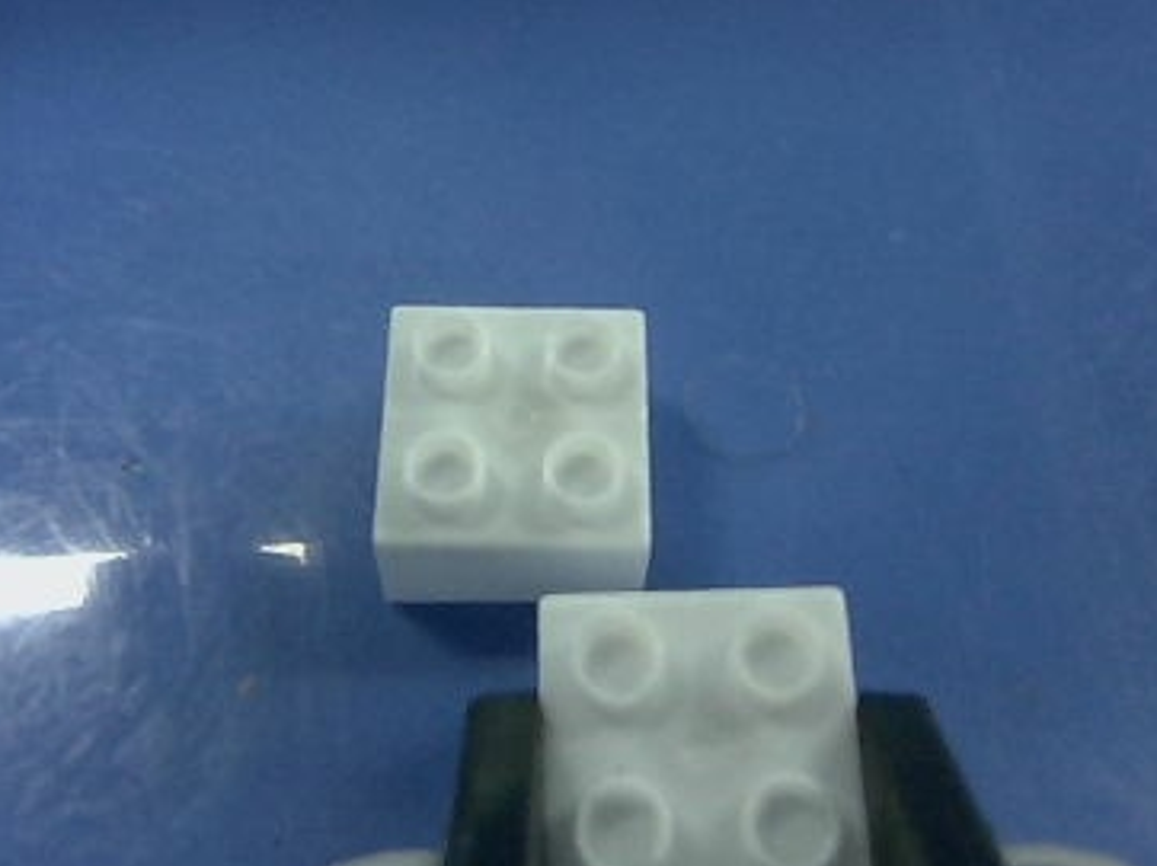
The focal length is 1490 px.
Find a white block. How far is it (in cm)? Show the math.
Position in the image: (512, 474)
Endpoints: (512, 311), (512, 599)
Span in pixels = 599 - 311 = 288 px
Real span ≈ 3.5 cm
Distance = focal length × real span / span in pixels = 1490 × 3.5 / 288 = 18.1 cm
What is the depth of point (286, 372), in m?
0.204
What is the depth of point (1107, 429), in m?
0.204
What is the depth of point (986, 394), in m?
0.206
